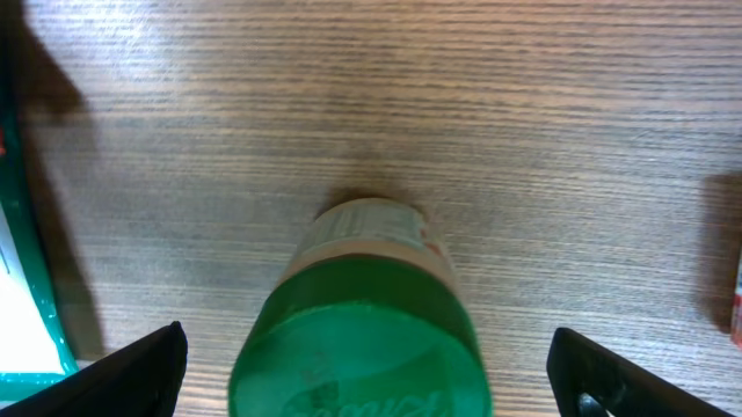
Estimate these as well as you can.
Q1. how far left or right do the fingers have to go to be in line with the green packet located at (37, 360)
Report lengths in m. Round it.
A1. left 0.16 meters

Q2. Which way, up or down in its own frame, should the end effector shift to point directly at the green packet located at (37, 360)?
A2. down

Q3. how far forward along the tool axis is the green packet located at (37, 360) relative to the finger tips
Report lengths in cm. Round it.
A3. approximately 6 centimeters

